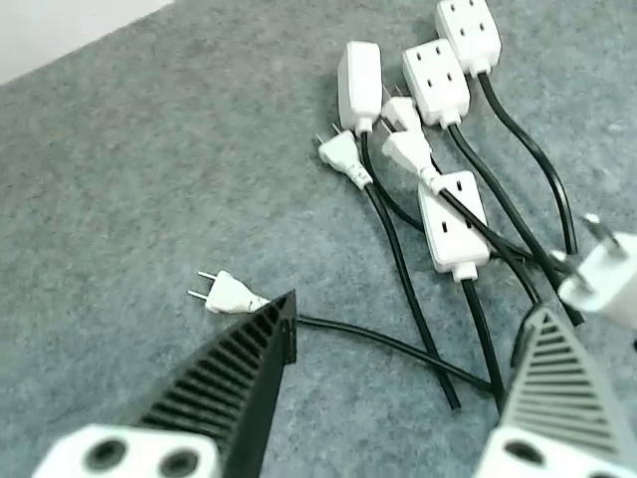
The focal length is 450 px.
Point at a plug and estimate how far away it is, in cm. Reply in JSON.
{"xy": [465, 22], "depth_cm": 27.9}
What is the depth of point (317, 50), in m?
0.323
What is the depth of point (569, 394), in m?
0.086
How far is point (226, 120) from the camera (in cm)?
31.5
